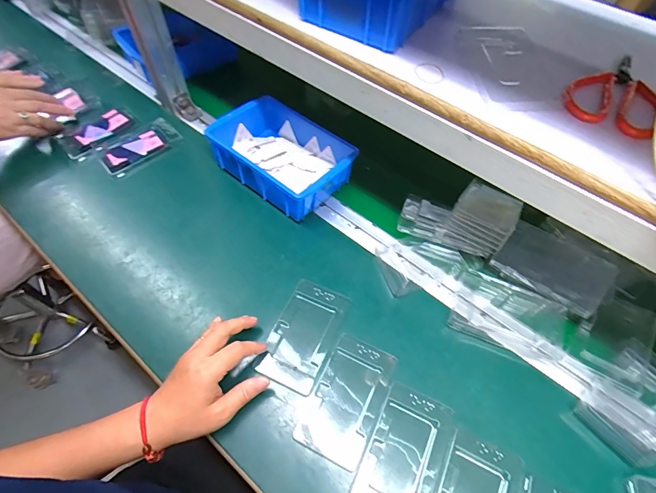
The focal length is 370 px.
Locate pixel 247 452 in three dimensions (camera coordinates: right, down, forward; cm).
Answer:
(-8.5, 21.6, 39.1)

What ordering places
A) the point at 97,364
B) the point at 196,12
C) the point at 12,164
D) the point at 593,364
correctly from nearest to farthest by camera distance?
the point at 593,364, the point at 196,12, the point at 12,164, the point at 97,364

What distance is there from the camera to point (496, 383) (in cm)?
42.9

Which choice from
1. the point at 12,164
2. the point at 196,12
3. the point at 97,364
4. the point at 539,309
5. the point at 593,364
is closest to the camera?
the point at 593,364

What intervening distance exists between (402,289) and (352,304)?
0.224 ft

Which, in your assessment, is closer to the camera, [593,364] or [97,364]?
[593,364]

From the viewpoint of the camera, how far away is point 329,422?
40.6 cm

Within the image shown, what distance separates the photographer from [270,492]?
37.2 centimetres

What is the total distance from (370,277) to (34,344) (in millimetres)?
1112

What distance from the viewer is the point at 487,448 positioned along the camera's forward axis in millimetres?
391

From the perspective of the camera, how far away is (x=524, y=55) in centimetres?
37.9

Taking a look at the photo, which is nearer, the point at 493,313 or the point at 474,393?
the point at 474,393

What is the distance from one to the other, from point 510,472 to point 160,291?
1.481ft

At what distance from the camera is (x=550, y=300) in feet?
1.532

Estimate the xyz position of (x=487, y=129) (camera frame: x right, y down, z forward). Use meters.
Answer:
(0.144, -0.106, 0.335)

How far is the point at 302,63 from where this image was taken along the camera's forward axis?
71.5cm

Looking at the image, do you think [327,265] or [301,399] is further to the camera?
[327,265]

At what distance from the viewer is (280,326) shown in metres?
0.459

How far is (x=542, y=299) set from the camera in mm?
470

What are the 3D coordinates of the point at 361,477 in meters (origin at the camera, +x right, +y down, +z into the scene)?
(0.034, 0.234, 0.377)

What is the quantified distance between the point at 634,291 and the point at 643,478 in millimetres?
212

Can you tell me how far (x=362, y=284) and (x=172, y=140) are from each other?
39.1 centimetres

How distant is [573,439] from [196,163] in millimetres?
626
